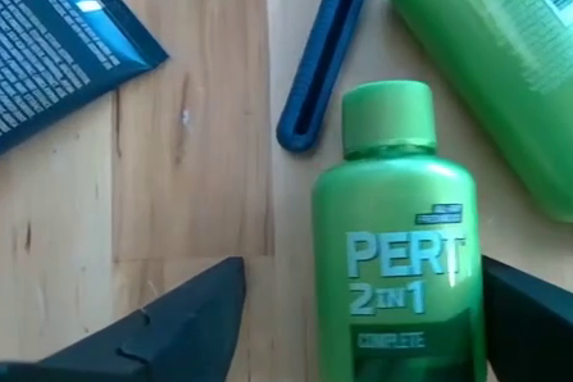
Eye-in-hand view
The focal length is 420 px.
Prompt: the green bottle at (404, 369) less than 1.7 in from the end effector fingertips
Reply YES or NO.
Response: YES.

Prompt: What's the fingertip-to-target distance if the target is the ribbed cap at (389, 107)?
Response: 4 cm.

